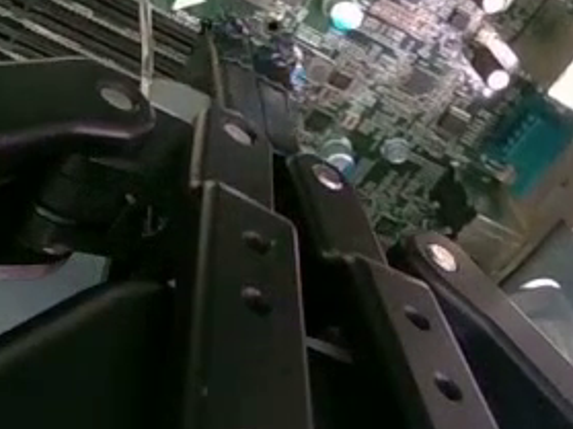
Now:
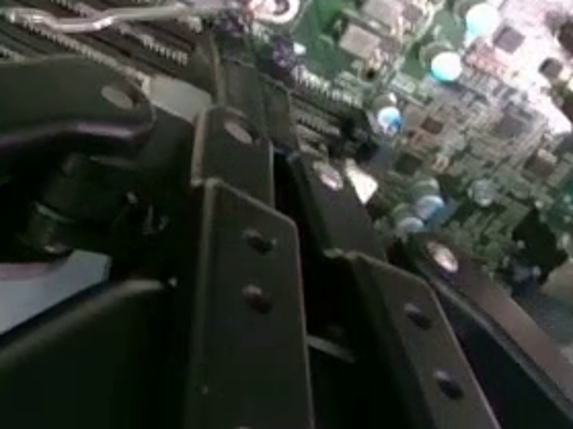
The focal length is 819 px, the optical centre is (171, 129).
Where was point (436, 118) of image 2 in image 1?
[344, 72]
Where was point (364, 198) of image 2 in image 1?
hidden
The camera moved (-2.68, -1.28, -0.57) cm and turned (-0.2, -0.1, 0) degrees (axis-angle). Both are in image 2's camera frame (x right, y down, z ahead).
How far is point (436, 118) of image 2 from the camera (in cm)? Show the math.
Match in image 1: (344, 72)
Lens distortion: small
Without the rotation = (344, 72) rotated by (0.2, 0.1, 0) degrees = (346, 69)
Disparity in x = 346 − 436 = -90 px
Pixels from centre = 346 − 171 = 175 px
Depth = (focal length × move right − pixels from centre × move ahead) / disparity = (819 × (-2.68) − 175 × (-0.57)) / (-90) = (-2194.92 − (-99.75)) / (-90) = -2095.17 / (-90) = 23.3 cm
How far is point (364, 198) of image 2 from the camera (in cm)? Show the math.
Match in image 1: hidden, so can't triangulate
Estimated depth ≈ 21.6 cm
